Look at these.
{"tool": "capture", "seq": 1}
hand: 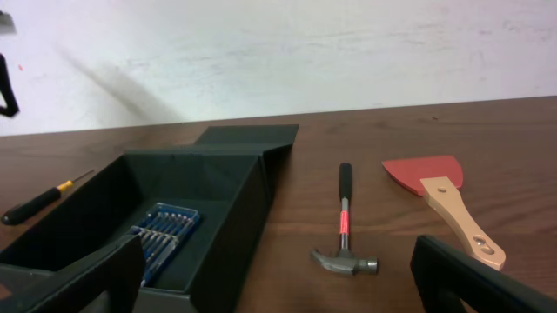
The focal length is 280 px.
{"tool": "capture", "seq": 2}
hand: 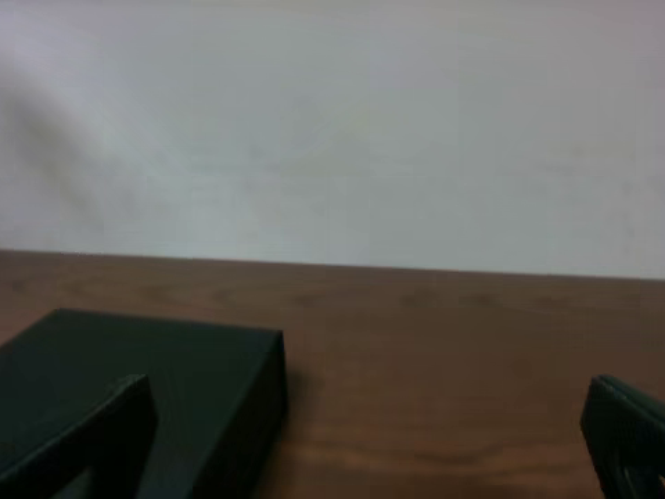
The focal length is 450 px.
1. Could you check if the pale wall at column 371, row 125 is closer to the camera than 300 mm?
nope
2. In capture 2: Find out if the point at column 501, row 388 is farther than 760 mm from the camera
nope
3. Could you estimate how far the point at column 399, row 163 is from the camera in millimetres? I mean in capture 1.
about 386 mm
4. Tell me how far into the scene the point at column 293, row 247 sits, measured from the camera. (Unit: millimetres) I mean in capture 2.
about 662 mm
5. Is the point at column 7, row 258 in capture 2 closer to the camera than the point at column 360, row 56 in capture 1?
nope
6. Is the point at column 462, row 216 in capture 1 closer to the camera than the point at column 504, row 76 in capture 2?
yep
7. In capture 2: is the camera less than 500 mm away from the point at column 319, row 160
nope
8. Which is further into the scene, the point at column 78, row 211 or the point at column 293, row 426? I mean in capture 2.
the point at column 78, row 211
